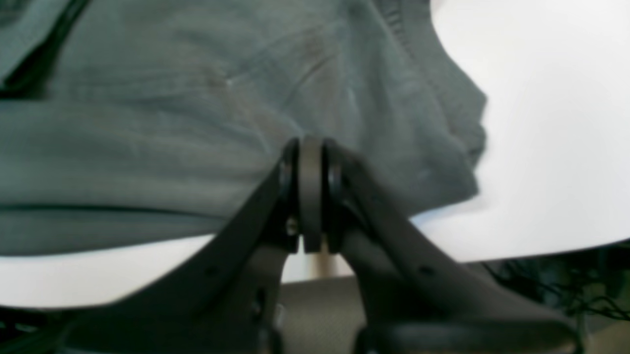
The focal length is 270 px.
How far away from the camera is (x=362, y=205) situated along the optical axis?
0.254 feet

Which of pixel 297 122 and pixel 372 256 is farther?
pixel 297 122

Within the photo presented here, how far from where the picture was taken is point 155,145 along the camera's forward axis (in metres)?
0.139

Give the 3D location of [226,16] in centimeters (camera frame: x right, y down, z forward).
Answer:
(-4.8, -8.8, 14.7)

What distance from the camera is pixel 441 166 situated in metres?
0.133

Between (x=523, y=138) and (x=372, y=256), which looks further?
(x=523, y=138)

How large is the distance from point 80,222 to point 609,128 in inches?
11.54

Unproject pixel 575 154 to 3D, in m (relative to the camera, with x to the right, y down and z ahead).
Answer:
(0.148, -0.013, 0.152)

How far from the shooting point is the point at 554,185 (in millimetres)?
148

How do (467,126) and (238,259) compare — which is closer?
(238,259)

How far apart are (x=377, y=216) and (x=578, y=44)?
0.189 metres

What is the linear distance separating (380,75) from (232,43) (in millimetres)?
81

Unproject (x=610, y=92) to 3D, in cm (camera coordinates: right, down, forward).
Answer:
(17.7, -5.1, 15.8)

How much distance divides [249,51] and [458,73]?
0.374ft

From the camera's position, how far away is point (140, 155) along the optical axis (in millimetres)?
137

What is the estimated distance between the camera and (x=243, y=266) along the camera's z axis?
60mm

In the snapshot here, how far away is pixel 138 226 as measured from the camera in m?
0.133

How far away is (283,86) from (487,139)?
113mm

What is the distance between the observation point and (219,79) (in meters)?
0.144

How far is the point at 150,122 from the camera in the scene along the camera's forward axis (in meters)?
0.141

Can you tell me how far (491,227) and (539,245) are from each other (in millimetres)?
29
